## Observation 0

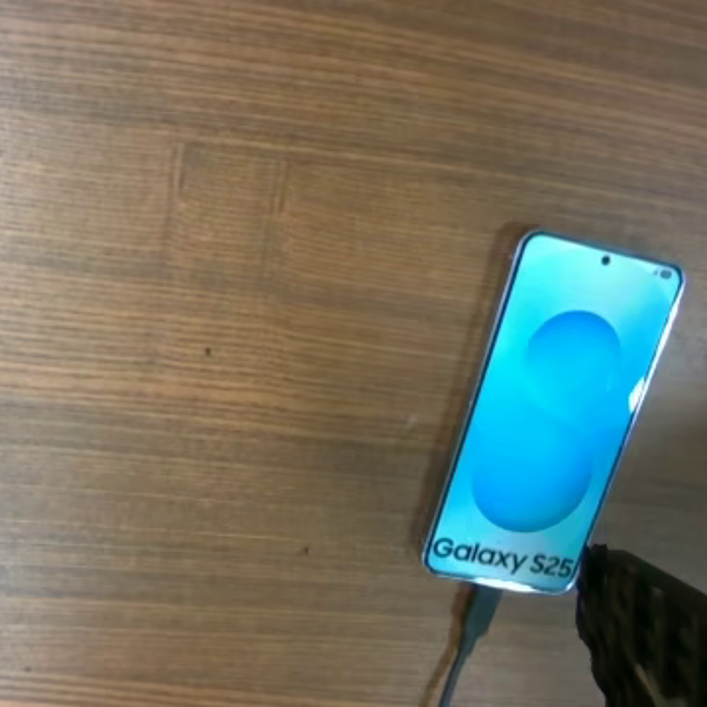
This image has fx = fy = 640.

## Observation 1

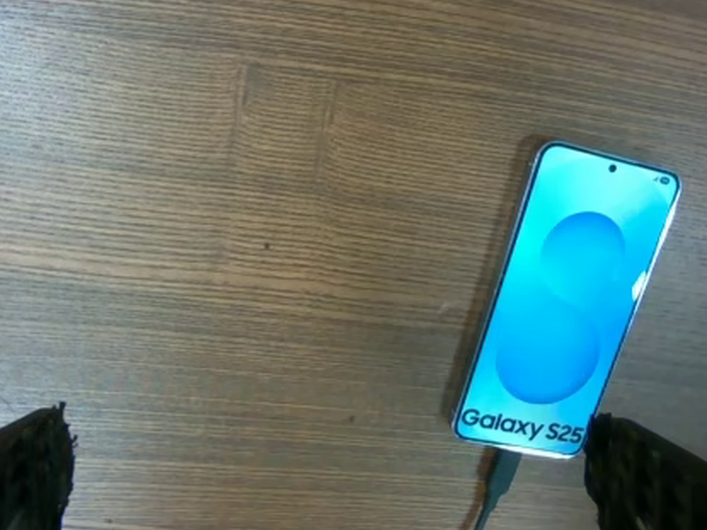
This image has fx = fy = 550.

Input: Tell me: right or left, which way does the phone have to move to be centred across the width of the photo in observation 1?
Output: left
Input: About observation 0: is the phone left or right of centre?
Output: right
